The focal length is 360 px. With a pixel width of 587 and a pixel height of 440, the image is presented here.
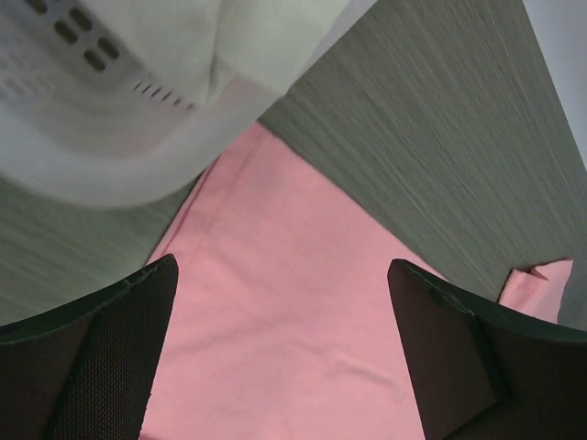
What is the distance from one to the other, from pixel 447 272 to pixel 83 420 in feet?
1.147

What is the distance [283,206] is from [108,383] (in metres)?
0.178

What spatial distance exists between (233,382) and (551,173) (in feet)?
1.389

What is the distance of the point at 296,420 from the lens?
12.05 inches

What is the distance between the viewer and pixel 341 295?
0.301 m

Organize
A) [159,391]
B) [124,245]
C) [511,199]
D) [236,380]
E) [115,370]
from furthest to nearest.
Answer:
1. [511,199]
2. [236,380]
3. [159,391]
4. [124,245]
5. [115,370]

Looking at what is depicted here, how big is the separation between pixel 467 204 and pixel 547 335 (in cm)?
31.6

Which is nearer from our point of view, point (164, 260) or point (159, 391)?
point (164, 260)

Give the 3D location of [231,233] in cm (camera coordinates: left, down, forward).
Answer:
(4.2, 0.8, 24.1)

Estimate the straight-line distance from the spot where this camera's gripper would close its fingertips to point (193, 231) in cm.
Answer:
10.0

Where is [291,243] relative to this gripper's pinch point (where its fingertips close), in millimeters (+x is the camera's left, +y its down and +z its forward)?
(-1, -2, 116)

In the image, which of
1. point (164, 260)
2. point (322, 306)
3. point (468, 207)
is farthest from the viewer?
point (468, 207)

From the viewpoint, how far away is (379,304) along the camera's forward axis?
325mm

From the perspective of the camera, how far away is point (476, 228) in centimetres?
37.3

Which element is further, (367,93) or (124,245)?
(367,93)

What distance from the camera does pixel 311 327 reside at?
292 mm

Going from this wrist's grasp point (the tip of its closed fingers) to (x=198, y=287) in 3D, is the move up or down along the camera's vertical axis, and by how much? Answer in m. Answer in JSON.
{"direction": "down", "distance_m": 0.025}

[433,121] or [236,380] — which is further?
[433,121]

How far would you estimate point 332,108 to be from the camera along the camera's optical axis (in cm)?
25.8

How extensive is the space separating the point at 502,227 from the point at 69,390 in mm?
426

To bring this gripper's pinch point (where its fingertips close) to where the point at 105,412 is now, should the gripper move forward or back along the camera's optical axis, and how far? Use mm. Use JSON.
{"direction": "back", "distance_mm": 60}

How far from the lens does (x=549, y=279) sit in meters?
0.473

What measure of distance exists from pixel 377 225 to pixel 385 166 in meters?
0.049

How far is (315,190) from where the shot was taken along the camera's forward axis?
10.47 inches

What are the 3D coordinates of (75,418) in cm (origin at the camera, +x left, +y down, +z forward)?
(4.7, 4.2, 7.7)

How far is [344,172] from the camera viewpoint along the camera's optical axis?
275mm

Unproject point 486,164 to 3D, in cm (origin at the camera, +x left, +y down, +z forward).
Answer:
(-19.3, -5.8, 35.9)
